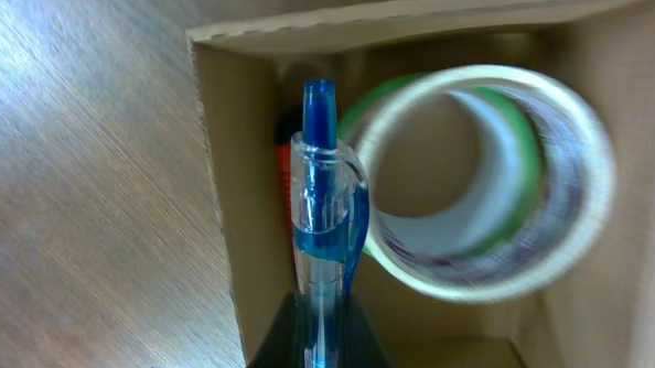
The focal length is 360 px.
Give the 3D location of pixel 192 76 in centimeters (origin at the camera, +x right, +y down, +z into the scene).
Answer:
(-7.9, -6.3, 20.8)

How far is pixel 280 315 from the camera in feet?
0.255

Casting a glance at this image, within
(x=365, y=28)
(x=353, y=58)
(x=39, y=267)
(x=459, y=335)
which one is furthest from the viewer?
(x=39, y=267)

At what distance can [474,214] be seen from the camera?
19.0 centimetres

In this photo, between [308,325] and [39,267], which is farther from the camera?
[39,267]

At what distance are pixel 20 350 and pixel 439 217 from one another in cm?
34.2

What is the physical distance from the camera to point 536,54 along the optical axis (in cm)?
18.5

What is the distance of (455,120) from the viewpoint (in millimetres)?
198

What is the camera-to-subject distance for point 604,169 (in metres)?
0.127

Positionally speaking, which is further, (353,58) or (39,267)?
(39,267)

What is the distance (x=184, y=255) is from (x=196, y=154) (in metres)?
0.072

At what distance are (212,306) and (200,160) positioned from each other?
0.347 ft

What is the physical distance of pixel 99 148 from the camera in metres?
0.227

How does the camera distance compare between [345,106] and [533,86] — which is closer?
[533,86]

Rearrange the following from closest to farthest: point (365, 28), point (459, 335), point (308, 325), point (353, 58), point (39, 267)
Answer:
point (308, 325) → point (365, 28) → point (353, 58) → point (459, 335) → point (39, 267)

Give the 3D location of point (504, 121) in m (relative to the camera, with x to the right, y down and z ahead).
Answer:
(0.082, -0.029, 0.166)

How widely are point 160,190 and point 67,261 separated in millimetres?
99

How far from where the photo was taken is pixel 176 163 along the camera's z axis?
0.224 m

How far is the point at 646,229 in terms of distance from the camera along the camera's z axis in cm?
12.4

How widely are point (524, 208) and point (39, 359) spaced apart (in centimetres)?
36.9

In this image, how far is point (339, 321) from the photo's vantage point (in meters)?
0.080

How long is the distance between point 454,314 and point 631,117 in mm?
156

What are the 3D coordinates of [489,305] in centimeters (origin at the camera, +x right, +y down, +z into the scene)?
(10.2, 7.7, 22.7)
